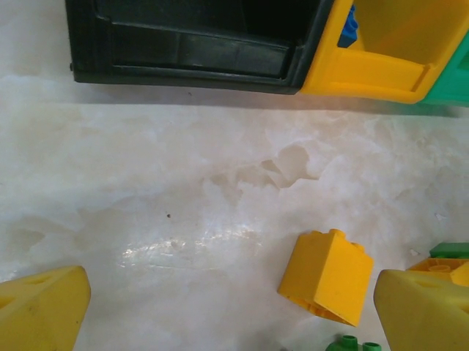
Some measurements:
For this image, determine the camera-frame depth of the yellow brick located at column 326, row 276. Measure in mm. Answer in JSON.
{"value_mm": 146}
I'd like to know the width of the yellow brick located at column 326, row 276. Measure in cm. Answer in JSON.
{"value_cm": 4.4}
